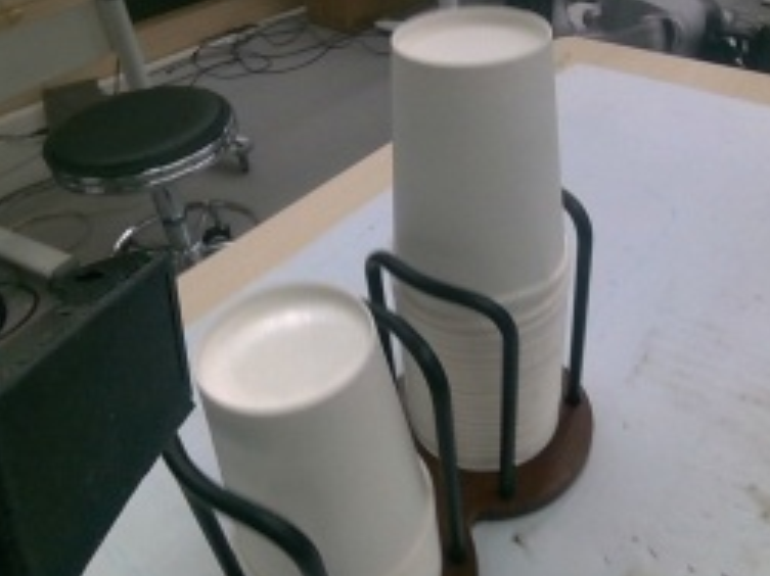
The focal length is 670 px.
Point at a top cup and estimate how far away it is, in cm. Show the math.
Location: (477, 148)
Edges: (397, 151), (556, 151)
Span in the image = 556 - 397 = 159 px
Real span ≈ 5.5 cm
Depth = focal length · real span / span in the image = 670 · 5.5 / 159 = 23.2 cm
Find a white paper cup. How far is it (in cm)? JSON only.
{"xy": [314, 448], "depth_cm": 18.6}
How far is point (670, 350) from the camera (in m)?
0.38
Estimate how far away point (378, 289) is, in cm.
26.6
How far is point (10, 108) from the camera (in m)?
2.15
